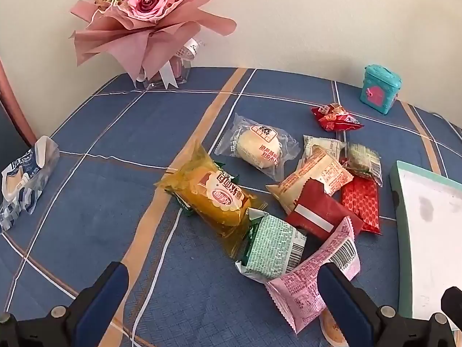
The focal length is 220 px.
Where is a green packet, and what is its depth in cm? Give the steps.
Position in the image: (273, 248)
Edge pixels: (262, 283), (280, 219)
Size in pixels = sqrt((280 - 262)**2 + (283 - 219)**2) = 66 px
Actual size ~ 6.3 cm
Distance = focal length * actual size / size in pixels = 220 * 6.3 / 66 = 21.0 cm
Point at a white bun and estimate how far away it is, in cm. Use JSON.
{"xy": [256, 149], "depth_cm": 25.9}
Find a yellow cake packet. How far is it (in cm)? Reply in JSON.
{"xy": [219, 197], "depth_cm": 20.8}
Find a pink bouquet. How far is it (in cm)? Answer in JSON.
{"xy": [150, 19], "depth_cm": 27.3}
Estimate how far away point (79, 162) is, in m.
0.35
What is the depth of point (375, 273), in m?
0.20
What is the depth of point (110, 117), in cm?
42.3
